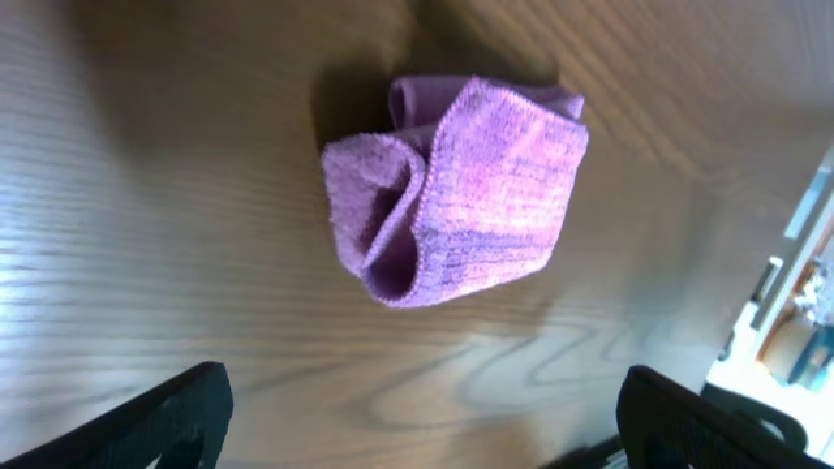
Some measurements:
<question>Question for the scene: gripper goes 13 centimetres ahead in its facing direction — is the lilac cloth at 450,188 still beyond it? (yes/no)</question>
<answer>No</answer>
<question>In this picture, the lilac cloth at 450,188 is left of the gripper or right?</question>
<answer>right</answer>
